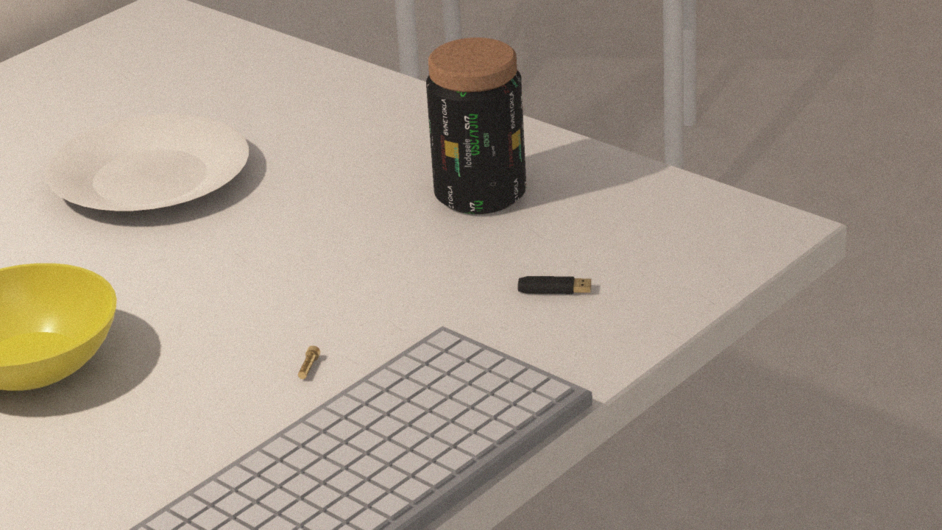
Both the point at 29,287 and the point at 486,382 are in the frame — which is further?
the point at 29,287

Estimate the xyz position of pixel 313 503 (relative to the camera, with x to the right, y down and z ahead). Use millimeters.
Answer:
(-94, 142, 1266)

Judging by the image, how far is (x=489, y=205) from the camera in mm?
1576

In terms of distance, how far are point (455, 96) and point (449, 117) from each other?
0.69 inches

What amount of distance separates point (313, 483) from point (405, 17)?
1.784 metres

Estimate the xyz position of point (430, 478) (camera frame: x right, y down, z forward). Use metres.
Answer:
(-0.024, 0.129, 1.280)

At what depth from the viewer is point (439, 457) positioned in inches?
51.27

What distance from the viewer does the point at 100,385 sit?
141.7 centimetres

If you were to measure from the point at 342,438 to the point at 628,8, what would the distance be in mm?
2629

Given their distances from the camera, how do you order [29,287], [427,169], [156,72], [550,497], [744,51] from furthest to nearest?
[744,51], [550,497], [156,72], [427,169], [29,287]

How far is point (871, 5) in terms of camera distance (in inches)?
150.05

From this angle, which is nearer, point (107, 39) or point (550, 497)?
point (107, 39)

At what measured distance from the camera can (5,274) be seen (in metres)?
1.472

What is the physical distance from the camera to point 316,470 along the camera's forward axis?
1293 millimetres

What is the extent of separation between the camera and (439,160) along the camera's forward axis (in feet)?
5.157

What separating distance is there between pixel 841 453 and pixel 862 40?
3.992 feet

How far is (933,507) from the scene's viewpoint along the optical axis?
101.03 inches

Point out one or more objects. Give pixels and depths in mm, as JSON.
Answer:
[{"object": "jar", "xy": [476, 125], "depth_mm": 1541}]
